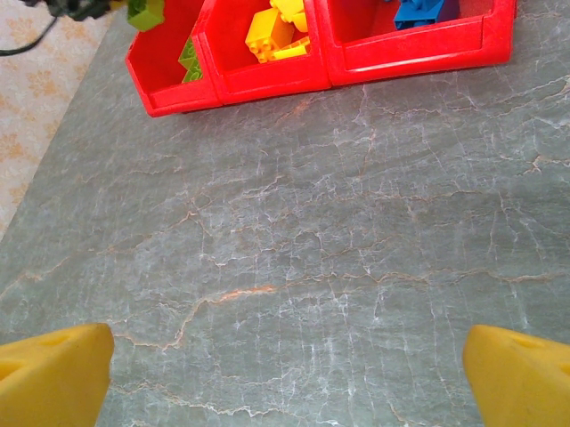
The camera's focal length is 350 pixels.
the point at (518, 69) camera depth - 0.23m
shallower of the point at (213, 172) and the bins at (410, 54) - The bins at (410, 54)
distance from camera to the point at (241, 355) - 0.26m
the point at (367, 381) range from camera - 0.21m
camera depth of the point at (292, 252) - 0.27m
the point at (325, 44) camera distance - 0.26m
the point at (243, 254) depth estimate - 0.30m
